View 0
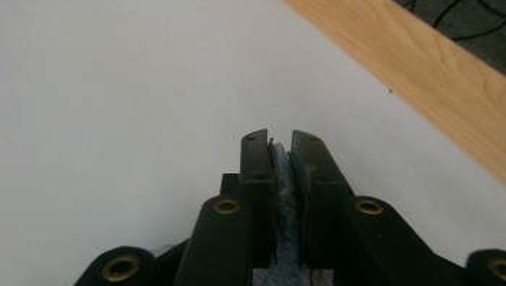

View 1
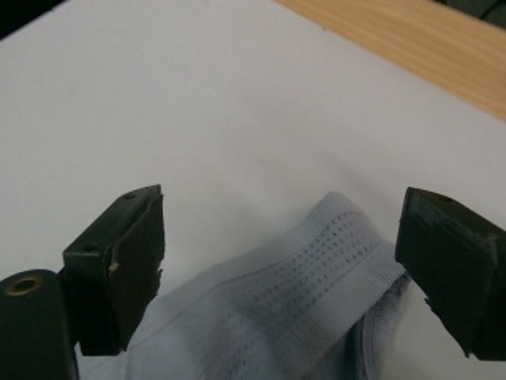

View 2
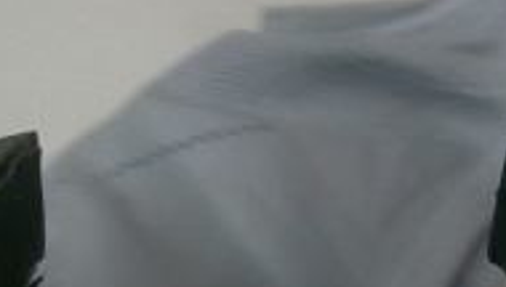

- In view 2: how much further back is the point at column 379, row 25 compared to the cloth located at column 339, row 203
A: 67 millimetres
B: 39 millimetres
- B
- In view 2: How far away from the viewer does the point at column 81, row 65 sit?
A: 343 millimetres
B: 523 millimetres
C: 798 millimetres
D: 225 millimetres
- D
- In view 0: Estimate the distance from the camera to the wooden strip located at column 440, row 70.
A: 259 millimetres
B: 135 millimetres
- A
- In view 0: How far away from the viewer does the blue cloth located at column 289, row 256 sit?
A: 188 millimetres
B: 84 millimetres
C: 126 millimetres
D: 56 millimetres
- B
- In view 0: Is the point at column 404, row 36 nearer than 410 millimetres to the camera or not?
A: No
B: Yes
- B
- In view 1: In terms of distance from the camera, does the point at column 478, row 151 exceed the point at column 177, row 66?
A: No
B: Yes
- A
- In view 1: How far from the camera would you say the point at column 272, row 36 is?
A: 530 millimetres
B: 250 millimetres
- B
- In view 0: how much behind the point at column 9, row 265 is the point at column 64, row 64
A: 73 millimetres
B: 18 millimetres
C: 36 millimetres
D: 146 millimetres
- A
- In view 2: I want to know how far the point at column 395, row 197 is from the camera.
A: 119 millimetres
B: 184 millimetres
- B
